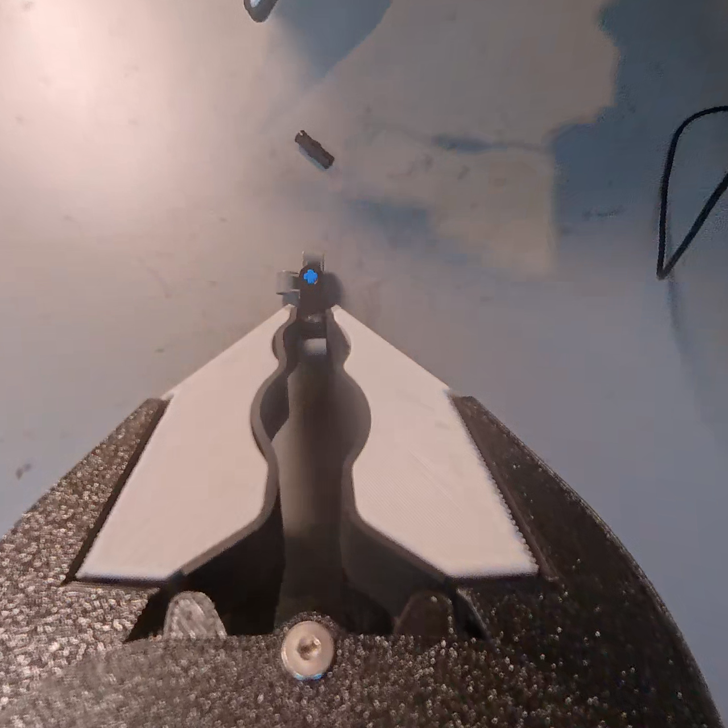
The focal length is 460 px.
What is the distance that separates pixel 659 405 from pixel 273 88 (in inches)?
7.08

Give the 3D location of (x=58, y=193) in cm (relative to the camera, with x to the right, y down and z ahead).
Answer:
(-11.1, -6.2, 15.4)

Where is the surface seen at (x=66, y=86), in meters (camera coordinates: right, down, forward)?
(-0.115, -0.107, 0.164)

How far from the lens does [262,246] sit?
0.159 metres

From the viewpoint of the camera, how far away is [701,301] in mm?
173

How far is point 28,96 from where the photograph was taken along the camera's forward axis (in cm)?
16.1

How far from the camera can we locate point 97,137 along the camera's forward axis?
6.34 inches

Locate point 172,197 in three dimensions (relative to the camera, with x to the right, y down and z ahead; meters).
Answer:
(-0.071, -0.061, 0.159)

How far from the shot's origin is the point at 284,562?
13.5 cm

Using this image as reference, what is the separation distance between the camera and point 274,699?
0.157 feet

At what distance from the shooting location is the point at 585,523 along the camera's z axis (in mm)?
75

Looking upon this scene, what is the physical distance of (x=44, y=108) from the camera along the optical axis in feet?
0.528

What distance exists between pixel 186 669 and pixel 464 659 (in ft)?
0.101

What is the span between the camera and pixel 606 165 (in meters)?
0.182
